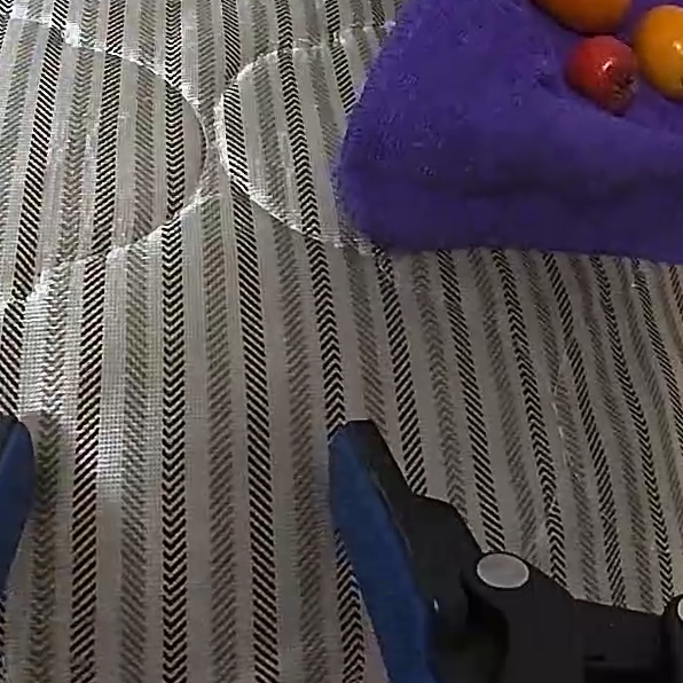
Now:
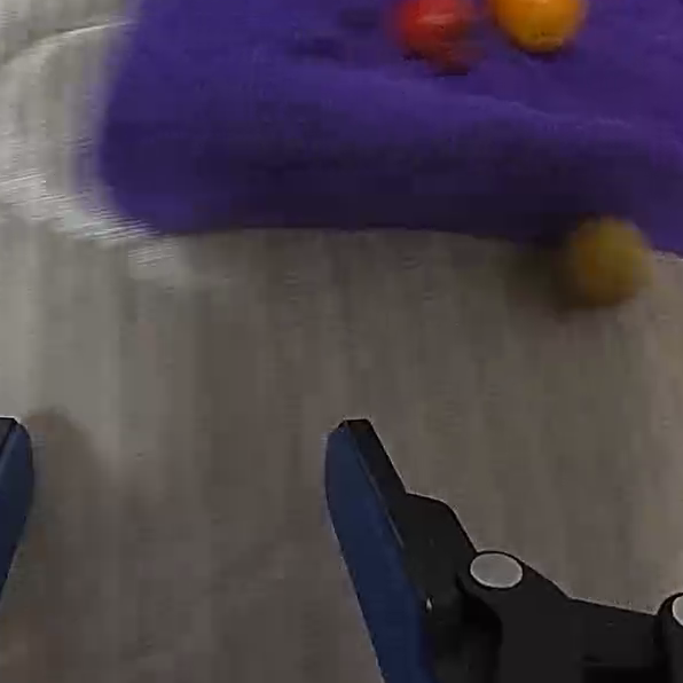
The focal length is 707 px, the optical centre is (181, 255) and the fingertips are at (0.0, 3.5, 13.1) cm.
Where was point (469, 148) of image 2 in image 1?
[660, 178]
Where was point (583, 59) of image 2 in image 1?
out of view
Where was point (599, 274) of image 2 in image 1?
out of view
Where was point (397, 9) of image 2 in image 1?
[568, 52]
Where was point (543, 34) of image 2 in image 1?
[681, 81]
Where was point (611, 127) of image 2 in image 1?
out of view
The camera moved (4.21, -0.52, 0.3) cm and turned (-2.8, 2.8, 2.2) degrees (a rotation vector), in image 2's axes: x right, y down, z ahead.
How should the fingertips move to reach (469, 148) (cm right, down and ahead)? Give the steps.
In image 1: (660, 178)
Lens distortion: too large to triangulate
Depth by eye ≈ 13.7 cm
Right of the camera ≈ 6.0 cm
Down from the camera ≈ -2.2 cm
Offset = (right, down, depth) − fingertips = (6.0, -2.2, 13.7) − (0.0, 3.5, 13.1) = (6.0, -5.7, 0.6) cm
Between the fingers? no
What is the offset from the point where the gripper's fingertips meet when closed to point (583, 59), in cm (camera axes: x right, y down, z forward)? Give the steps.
In image 1: out of view, so can't triangulate
Depth by eye ≈ 19.9 cm
Right of the camera ≈ 13.3 cm
Down from the camera ≈ -6.5 cm
Offset = (right, down, depth) − fingertips = (13.3, -6.5, 19.9) − (0.0, 3.5, 13.1) = (13.3, -10.0, 6.8) cm
Between the fingers? no
